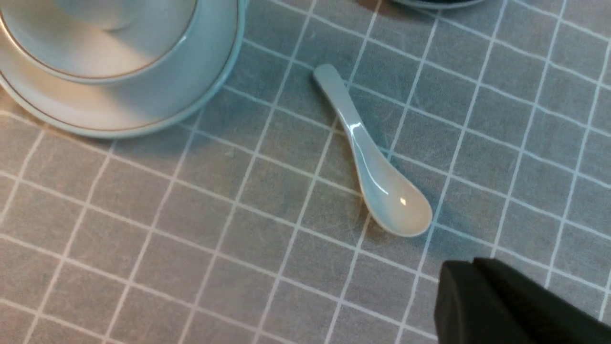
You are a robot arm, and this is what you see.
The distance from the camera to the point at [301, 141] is 331 mm.
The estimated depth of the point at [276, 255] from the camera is 317 mm.
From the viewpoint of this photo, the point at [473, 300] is 92 mm away.
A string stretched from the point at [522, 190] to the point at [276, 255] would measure 200 mm.
